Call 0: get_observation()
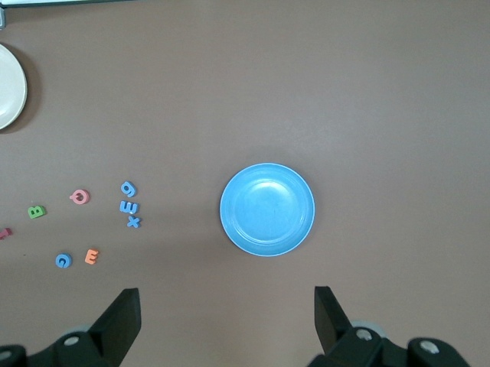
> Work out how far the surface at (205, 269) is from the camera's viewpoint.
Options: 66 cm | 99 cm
66 cm
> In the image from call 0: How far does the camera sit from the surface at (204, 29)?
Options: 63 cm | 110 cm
63 cm
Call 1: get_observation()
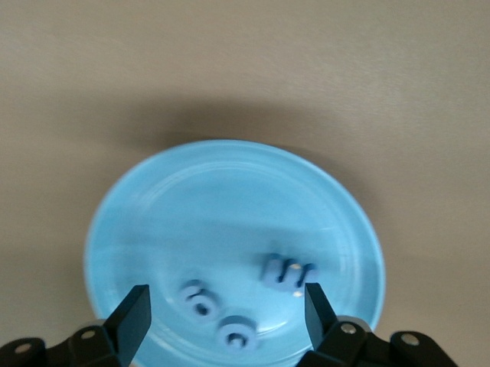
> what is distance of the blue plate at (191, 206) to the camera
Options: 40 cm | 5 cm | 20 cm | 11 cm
20 cm
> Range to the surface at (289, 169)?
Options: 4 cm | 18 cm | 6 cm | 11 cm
18 cm
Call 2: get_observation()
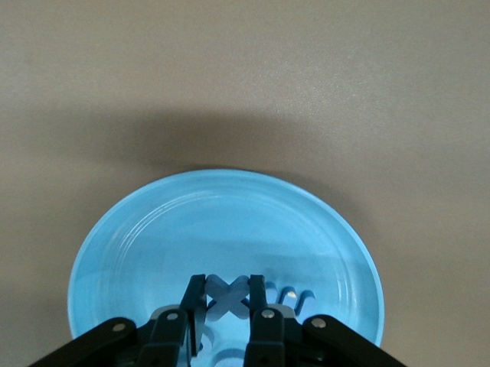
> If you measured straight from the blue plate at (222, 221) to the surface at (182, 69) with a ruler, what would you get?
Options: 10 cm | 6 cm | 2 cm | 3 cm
10 cm
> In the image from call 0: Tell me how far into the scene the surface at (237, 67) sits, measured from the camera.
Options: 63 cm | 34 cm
63 cm
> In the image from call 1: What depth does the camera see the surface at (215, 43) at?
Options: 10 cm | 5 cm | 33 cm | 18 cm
18 cm
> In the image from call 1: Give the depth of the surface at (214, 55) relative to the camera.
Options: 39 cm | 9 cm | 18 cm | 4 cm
18 cm
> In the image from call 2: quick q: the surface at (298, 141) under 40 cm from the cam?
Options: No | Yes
Yes
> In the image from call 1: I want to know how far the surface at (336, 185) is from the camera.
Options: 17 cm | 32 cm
17 cm
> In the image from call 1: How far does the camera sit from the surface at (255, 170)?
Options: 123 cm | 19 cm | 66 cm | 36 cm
19 cm
